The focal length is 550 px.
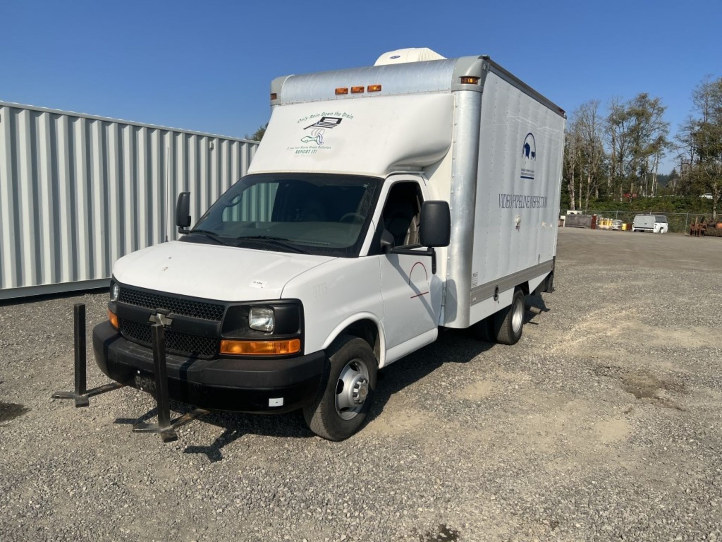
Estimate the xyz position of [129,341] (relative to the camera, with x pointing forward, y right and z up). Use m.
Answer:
(4.17, -1.75, -0.53)

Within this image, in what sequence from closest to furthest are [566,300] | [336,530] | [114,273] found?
[336,530], [114,273], [566,300]

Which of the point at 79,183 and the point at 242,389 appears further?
the point at 79,183

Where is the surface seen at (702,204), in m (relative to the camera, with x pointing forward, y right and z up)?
(54.97, 33.88, 6.63)

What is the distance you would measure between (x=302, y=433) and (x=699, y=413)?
390 centimetres

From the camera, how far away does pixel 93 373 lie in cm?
585

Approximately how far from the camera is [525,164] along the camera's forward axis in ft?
23.2

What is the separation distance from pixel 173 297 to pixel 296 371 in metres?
1.01

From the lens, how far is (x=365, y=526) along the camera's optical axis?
11.0 ft

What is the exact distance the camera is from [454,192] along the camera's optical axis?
536 cm

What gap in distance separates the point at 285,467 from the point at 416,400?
1.79 meters

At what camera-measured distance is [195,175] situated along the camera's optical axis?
442 inches

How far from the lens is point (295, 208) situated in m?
4.85

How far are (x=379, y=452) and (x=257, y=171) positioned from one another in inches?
111

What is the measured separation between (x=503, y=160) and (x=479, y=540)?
4.23 metres

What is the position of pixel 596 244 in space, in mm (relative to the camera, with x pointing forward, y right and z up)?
(28172, 12006, 1349)

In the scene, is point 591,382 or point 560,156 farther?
point 560,156

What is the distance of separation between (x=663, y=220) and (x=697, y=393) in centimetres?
4601

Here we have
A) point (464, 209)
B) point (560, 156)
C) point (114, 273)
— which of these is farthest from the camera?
point (560, 156)

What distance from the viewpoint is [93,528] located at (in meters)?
3.23

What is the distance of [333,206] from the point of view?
4688mm

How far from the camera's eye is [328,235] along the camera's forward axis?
4480 mm

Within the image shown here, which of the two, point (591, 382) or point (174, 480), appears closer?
point (174, 480)
